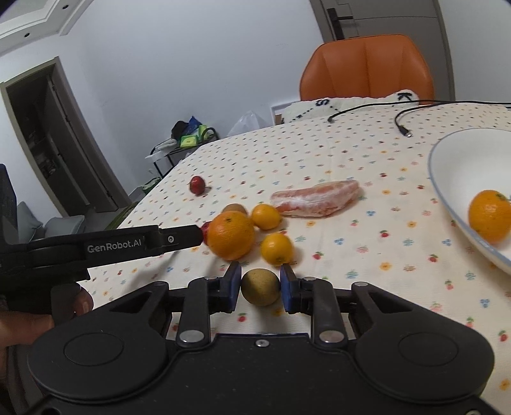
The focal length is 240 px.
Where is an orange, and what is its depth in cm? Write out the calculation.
Pixel: (231, 234)
Opposite edges: (207, 235), (254, 235)
Span in the image = 254 − 207 = 47 px
Physical span ≈ 4.0 cm
Depth = focal length × physical span / span in the image = 240 × 4.0 / 47 = 20.4 cm
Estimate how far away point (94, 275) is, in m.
0.256
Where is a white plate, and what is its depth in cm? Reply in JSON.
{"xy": [455, 173], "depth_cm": 16.1}
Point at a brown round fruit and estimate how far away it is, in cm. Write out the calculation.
Pixel: (259, 284)
Opposite edges: (260, 268), (260, 306)
Span in the image = 306 − 268 = 38 px
Physical span ≈ 2.1 cm
Depth = focal length × physical span / span in the image = 240 × 2.1 / 38 = 13.3 cm
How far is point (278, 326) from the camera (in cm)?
14.0
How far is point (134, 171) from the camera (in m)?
2.406
